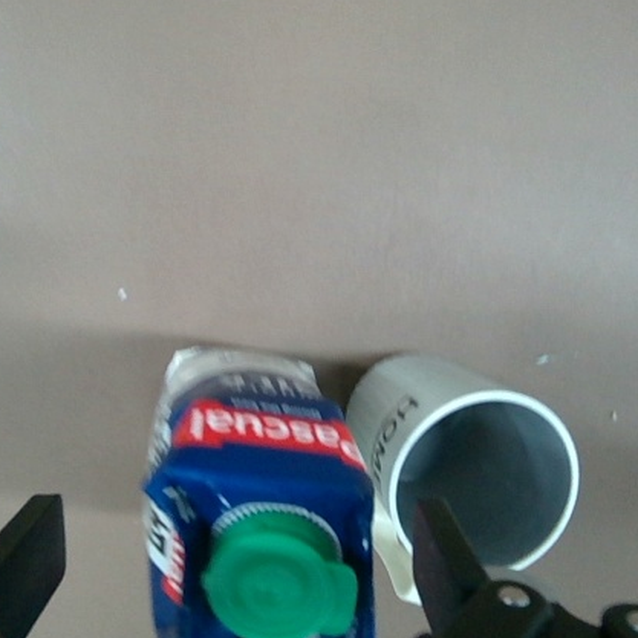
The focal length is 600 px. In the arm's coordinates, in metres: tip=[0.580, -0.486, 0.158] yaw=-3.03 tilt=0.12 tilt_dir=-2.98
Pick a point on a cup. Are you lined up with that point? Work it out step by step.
Cup: pixel (487, 462)
Going straight down, the gripper lands at: (238, 532)
Offset right in the image ≈ 0.126 m
Offset up in the image ≈ -0.026 m, after correcting for the viewing angle (in raw pixels, the point is above the landing spot)
Image right, in the arm's axes = (cos(yaw), sin(yaw)) = (cos(-3.03), sin(-3.03)) = (-0.994, -0.111)
Image up, in the arm's axes = (-sin(yaw), cos(yaw)) = (0.111, -0.994)
Move = offset right · image right + offset up · image up = 0.126 · (-0.994, -0.111) + (-0.026) · (0.111, -0.994) = (-0.128, 0.012) m
New position = tip + move = (0.580, -0.486) + (-0.128, 0.012) = (0.452, -0.474) m
Distance to move = √((-0.128)² + 0.012²) = 0.129 m
Lined up (within 0.02 m)? 0.129 ≥ 0.02, so no
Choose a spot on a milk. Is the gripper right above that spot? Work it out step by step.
Milk: pixel (254, 462)
Going straight down, the gripper lands at: (238, 532)
Offset right in the image ≈ 0.006 m
Offset up in the image ≈ 0.016 m
Image right, in the arm's axes = (cos(yaw), sin(yaw)) = (cos(-3.03), sin(-3.03)) = (-0.994, -0.111)
Image up, in the arm's axes = (-sin(yaw), cos(yaw)) = (0.111, -0.994)
Move = offset right · image right + offset up · image up = 0.006 · (-0.994, -0.111) + 0.016 · (0.111, -0.994) = (-0.004, -0.017) m
New position = tip + move = (0.580, -0.486) + (-0.004, -0.017) = (0.576, -0.503) m
Distance to move = √((-0.004)² + (-0.017)²) = 0.017 m
Lined up (within 0.02 m)? 0.017 < 0.02, so yes
